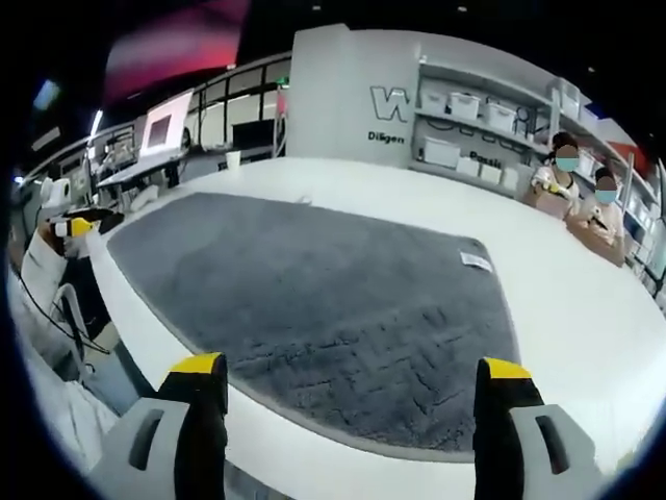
1. Can you tell me which is farther away, the spot at [514, 210] or the spot at [406, 95]?
A: the spot at [514, 210] B: the spot at [406, 95]
B
2. Quick one: depth of the spot at [203, 217]?
A: 1.33 m B: 0.56 m C: 0.86 m D: 0.36 m
D
3. Out of the spot at [428, 157] and the spot at [275, 425], which one is the farther away?
A: the spot at [275, 425] B: the spot at [428, 157]
B
4. So how far away from us is the spot at [196, 155] in this picture?
A: 9.39 m B: 3.47 m C: 5.71 m D: 2.11 m
D
5. How far from the camera would you say the spot at [330, 111] is?
A: 3.87 m B: 10.03 m C: 2.41 m D: 6.23 m
C
